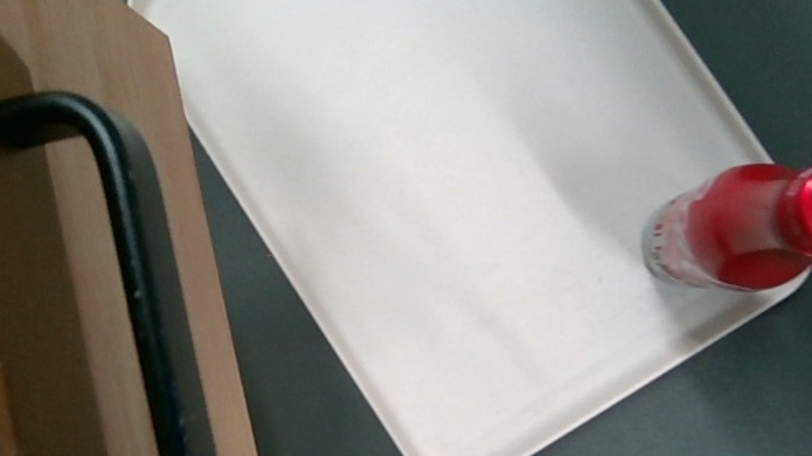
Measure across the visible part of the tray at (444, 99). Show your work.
True span ≈ 27.1 cm
Opposite edges: (273, 251), (657, 2)
Apparent span = √((657 − 273)² + (251 − 2)²) = 458 px
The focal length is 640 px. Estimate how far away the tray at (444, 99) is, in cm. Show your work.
Depth = focal length × true span / apparent span = 640 × 27.1 / 458 = 37.9 cm
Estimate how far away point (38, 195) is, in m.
0.15
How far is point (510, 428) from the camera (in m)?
0.39
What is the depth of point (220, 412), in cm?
21.7
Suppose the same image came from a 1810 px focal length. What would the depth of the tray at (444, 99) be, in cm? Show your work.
Depth = focal length × true span / apparent span = 1810 × 27.1 / 458 = 107.1 cm
